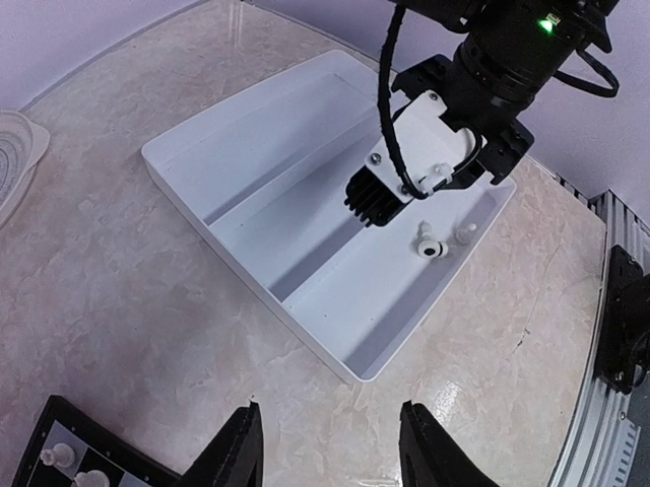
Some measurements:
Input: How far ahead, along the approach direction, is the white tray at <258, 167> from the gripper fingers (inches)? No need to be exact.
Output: 11
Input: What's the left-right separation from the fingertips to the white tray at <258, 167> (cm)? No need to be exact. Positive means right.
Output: -6
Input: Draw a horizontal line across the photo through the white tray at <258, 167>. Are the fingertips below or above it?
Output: below
